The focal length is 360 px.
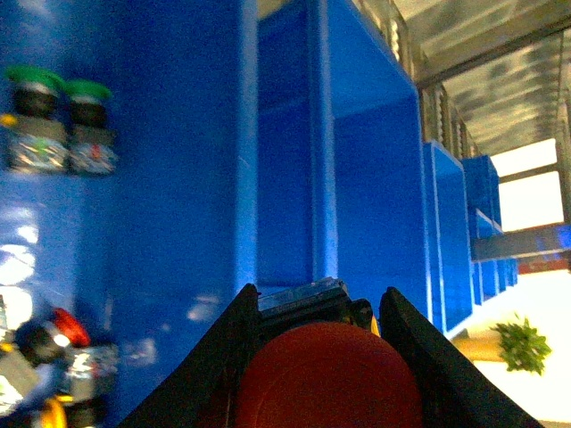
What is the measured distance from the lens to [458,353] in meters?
0.07

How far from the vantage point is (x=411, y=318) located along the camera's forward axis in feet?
0.27

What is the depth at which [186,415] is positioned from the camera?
0.06 metres

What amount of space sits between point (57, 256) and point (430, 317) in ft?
1.86

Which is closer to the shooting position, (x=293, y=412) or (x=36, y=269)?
(x=293, y=412)

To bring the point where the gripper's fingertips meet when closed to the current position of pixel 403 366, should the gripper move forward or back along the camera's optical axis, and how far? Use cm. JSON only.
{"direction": "back", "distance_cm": 3.2}

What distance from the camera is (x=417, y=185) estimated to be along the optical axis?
0.63 m

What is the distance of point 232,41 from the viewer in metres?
0.24

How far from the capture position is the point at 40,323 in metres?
0.27

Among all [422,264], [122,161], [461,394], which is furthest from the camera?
[422,264]

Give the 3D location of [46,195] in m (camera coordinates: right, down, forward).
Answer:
(-0.193, -0.019, 0.287)

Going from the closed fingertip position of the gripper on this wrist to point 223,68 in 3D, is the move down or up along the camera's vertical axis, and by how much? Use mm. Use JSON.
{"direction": "up", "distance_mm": 127}

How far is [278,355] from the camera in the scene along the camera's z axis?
2.69 inches

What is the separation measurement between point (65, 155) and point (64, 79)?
7.5 centimetres

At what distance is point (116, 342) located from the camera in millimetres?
298

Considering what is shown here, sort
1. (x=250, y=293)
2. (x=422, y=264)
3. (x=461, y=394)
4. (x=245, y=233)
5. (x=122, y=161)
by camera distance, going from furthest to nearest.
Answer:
(x=422, y=264) > (x=122, y=161) > (x=245, y=233) > (x=250, y=293) > (x=461, y=394)

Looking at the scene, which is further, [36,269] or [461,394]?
[36,269]

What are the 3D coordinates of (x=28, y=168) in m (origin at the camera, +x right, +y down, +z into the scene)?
(-0.195, -0.038, 0.267)

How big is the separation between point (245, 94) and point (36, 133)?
0.541ft

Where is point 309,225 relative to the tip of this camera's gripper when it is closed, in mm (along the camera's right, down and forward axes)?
(13, -16, 226)

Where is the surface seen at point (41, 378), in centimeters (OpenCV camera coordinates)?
(-17.9, 11.7, 25.9)

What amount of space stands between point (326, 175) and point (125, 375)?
24.0 centimetres

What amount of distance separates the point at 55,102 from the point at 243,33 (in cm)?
17.0

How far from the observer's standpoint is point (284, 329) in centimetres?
8.7

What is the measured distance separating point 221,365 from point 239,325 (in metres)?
0.01

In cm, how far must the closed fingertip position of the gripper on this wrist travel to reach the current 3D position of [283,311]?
1.5

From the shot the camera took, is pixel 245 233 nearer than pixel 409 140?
Yes
